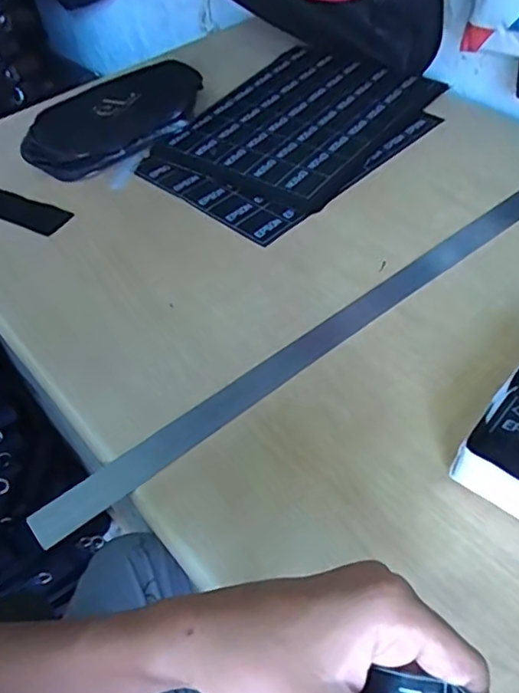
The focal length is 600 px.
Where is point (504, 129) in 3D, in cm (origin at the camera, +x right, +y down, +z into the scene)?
(27.2, -24.1, 69.3)

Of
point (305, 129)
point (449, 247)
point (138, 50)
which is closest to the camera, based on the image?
point (449, 247)

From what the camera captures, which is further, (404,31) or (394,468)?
(404,31)

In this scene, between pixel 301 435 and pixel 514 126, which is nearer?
pixel 301 435

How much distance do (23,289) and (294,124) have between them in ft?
1.201

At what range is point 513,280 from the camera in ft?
1.713

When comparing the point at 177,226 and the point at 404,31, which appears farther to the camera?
the point at 404,31

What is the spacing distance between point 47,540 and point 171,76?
0.559 m

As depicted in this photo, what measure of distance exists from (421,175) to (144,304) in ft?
1.052

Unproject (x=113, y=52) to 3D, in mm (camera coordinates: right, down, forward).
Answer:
(-310, -621, 1297)

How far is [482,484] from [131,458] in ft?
0.775

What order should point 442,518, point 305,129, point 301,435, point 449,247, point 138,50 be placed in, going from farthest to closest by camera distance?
1. point 138,50
2. point 305,129
3. point 449,247
4. point 301,435
5. point 442,518

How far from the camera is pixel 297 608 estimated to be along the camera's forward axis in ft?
0.745

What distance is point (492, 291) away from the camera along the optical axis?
20.29 inches

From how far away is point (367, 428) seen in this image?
42.8cm

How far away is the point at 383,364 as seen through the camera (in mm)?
465

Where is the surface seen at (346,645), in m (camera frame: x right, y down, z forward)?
(0.031, 0.108, 0.216)

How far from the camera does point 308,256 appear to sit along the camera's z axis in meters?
0.560

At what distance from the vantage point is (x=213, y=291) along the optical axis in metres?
0.535

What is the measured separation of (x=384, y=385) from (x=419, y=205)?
0.230 m

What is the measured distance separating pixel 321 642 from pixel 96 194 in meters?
0.545

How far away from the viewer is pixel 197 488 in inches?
16.19

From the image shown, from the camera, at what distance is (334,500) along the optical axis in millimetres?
400
